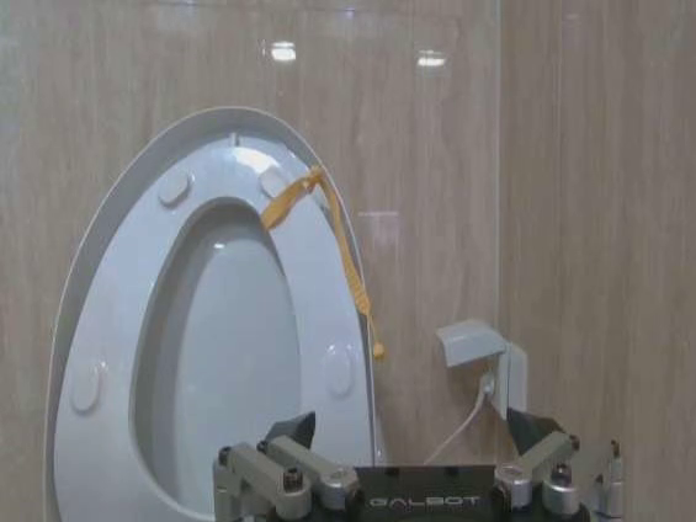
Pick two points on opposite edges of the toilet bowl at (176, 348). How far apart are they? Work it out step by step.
Physical size ≈ 39.1 cm
Edges: (53, 350), (370, 347)
Apparent size = √((370 - 53)² + (350 - 347)²) = 317 px
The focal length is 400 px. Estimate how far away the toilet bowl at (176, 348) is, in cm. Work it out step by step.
Depth = focal length · physical size / apparent size = 400 · 39.1 / 317 = 49.3 cm
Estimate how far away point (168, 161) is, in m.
0.554
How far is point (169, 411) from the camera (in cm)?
51.2
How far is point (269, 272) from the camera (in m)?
0.559
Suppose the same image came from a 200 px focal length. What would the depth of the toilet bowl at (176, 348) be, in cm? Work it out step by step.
Depth = focal length · physical size / apparent size = 200 · 39.1 / 317 = 24.7 cm
